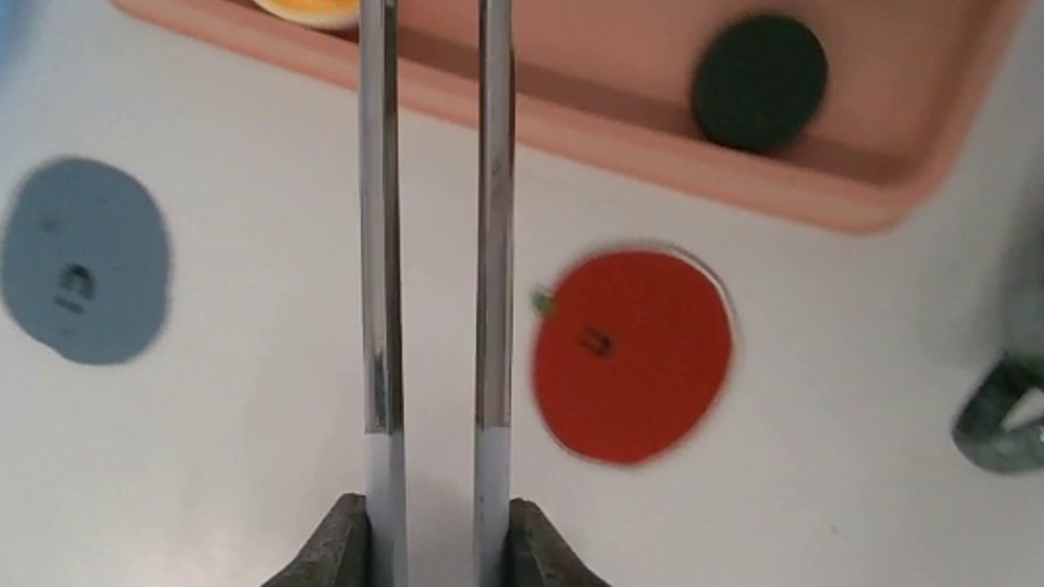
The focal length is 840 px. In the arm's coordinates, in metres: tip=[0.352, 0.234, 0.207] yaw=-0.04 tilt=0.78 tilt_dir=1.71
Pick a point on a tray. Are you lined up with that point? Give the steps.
Tray: pixel (619, 8)
Going straight down, the gripper lands at: (528, 395)
Error right in the image ≈ 0.032 m
Error up in the image ≈ 0.143 m
Image right, in the arm's axes = (cos(yaw), sin(yaw)) = (cos(-0.04), sin(-0.04)) = (0.999, -0.040)
Image up, in the arm's axes = (-sin(yaw), cos(yaw)) = (0.040, 0.999)
Move = error right × image right + error up × image up = 0.032 × (0.999, -0.040) + 0.143 × (0.040, 0.999) = (0.038, 0.142) m
Target = tip + move = (0.352, 0.234) + (0.038, 0.142) = (0.390, 0.376) m
Distance to move = √(0.038² + 0.142²) = 0.147 m
Lined up (within 0.02 m)? 0.147 ≥ 0.02, so no
